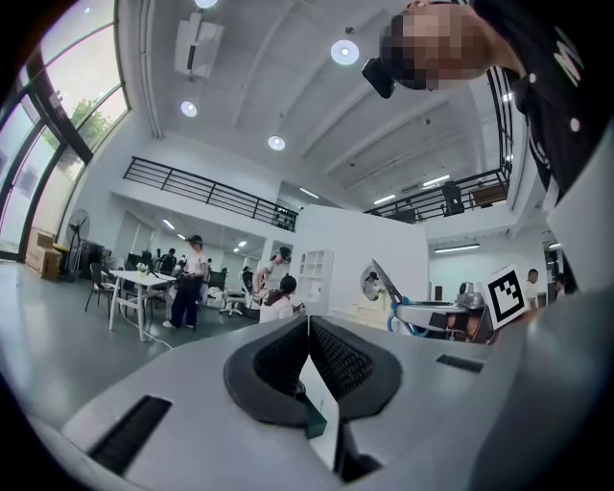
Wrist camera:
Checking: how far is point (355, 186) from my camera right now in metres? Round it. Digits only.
6.8
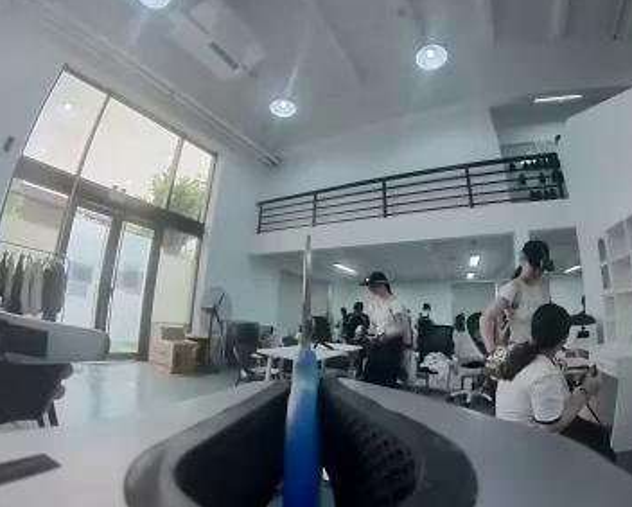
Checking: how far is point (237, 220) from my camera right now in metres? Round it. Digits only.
5.9
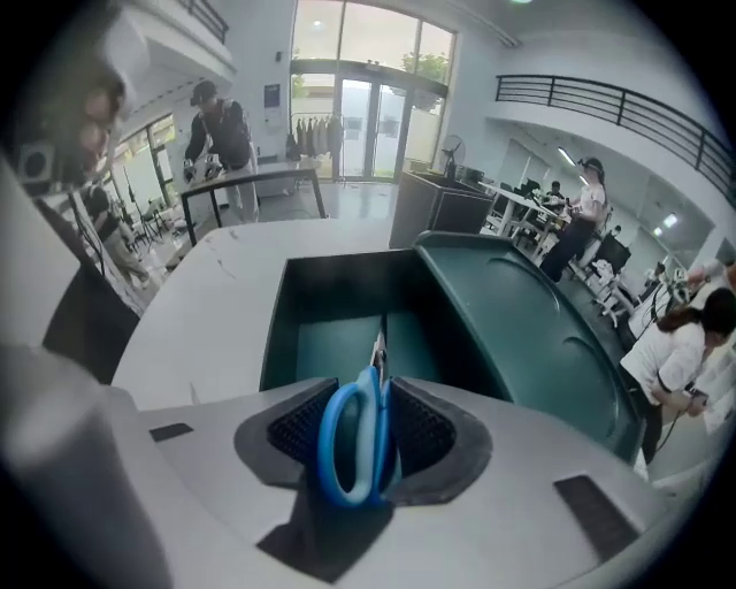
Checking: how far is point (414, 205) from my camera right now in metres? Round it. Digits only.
0.2
